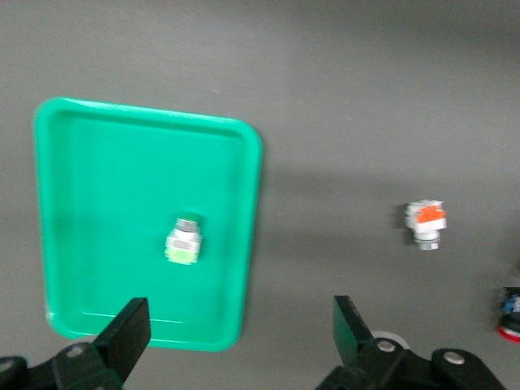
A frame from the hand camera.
gap fingertips the green tray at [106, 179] = 12.7 inches
